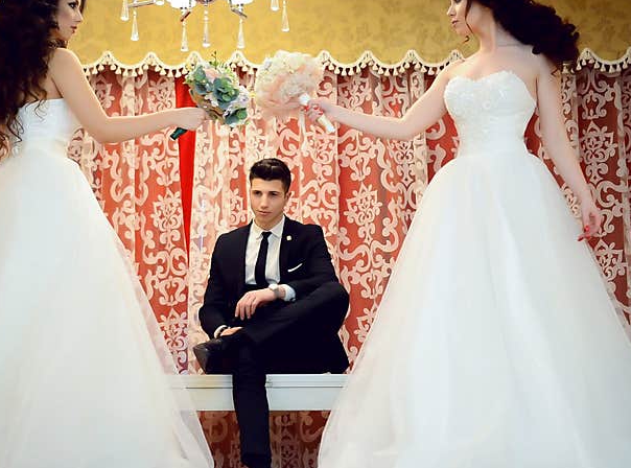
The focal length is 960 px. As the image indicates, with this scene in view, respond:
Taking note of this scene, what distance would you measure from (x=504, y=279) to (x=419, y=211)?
47 centimetres

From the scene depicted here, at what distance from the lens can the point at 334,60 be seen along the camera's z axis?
6.04 metres

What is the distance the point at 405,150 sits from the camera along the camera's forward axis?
6055 mm

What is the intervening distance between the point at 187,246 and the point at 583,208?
2.95 m

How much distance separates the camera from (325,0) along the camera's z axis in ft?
20.1

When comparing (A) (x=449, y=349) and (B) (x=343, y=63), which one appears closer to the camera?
(A) (x=449, y=349)

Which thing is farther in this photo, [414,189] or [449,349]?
[414,189]

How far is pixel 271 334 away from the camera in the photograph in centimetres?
437

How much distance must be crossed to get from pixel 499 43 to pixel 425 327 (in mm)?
1234

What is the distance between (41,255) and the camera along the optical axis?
3.07 meters

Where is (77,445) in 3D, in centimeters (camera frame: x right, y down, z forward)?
(-70, 62, 279)

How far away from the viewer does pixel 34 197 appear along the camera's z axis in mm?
3154

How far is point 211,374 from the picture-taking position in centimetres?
458

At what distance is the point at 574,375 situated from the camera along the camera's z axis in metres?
3.09

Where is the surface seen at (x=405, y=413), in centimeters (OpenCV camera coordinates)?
(28, 56, 304)

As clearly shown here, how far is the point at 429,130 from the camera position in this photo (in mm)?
6159

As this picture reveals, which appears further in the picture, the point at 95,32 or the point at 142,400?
the point at 95,32

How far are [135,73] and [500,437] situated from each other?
3.79 m

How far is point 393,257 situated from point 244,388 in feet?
6.33

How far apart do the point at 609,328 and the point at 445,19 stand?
3.32 meters

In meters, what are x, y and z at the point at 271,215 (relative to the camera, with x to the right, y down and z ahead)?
(-0.23, -0.09, 4.90)
